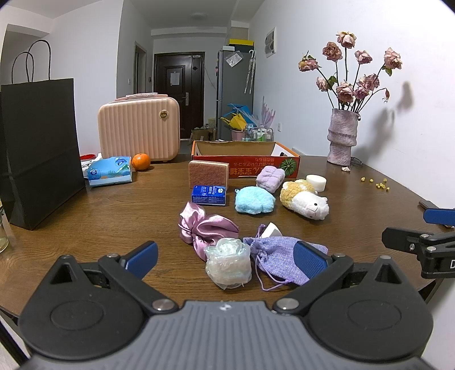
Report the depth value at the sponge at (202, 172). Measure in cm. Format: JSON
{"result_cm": 53}

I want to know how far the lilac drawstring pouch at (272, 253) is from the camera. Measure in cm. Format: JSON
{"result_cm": 29}

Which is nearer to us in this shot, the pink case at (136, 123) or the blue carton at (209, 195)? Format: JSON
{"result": "blue carton"}

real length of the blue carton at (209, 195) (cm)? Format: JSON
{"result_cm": 7}

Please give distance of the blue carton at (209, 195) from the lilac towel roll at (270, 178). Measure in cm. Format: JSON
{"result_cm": 17}

